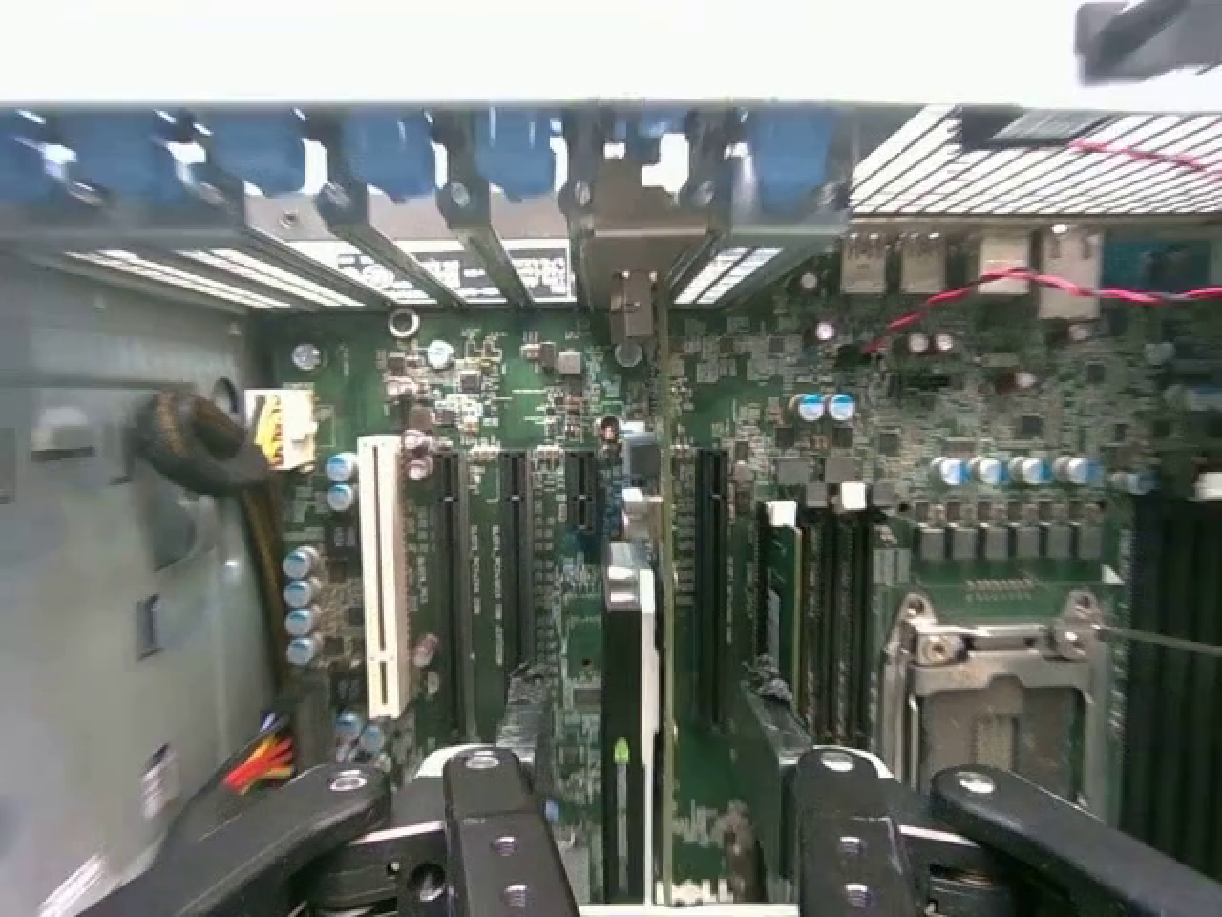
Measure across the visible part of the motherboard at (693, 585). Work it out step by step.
Physical size ≈ 27.1 cm
Endpoints: (294, 637), (1129, 530)
Size in pixels = sqrt((1129 - 294)^2 + (637 - 530)^2) = 842 px
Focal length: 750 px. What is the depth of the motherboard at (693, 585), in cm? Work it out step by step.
Depth = focal length * physical size / size in pixels = 750 * 27.1 / 842 = 24.1 cm
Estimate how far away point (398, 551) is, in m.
0.231
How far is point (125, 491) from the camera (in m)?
0.171
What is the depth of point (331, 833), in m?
0.086
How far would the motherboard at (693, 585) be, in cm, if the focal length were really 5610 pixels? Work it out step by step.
Depth = focal length * physical size / size in pixels = 5610 * 27.1 / 842 = 180.6 cm
